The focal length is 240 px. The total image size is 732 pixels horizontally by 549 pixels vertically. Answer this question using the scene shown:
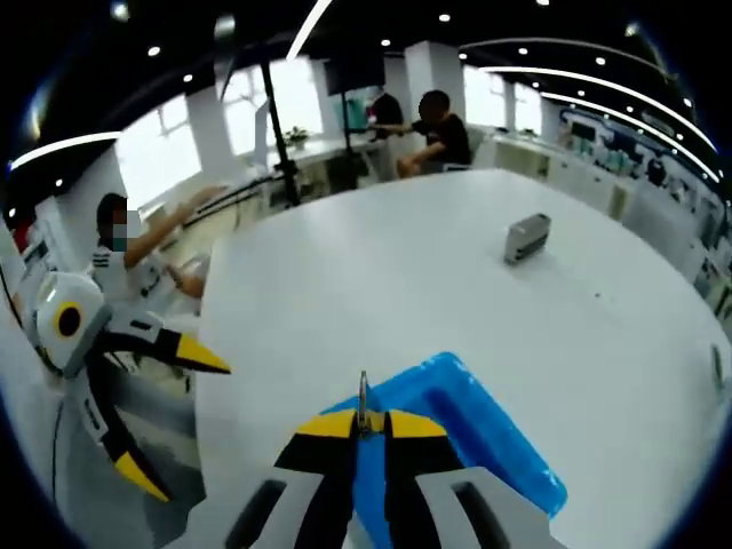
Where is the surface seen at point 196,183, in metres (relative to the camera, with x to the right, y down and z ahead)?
(-2.691, -1.710, 2.790)

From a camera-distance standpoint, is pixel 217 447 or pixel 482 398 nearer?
pixel 482 398

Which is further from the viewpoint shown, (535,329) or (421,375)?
(535,329)

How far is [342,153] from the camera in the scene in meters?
1.756

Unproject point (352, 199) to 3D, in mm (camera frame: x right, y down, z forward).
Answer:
(-46, -262, 643)

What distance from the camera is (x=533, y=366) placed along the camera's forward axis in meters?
0.218

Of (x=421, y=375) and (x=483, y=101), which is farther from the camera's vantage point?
(x=483, y=101)

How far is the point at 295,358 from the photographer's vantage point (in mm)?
267

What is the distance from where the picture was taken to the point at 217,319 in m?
0.330

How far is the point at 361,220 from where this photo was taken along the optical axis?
0.530 metres

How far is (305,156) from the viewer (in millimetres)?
1719

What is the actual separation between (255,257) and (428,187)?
0.532 metres

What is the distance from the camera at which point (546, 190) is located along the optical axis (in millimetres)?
663

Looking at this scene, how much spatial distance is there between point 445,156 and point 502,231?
1.456 metres

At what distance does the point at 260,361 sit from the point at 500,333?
29.2cm

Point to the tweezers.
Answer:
[363, 395]

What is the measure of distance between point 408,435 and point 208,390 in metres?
0.271

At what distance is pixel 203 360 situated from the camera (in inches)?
5.88
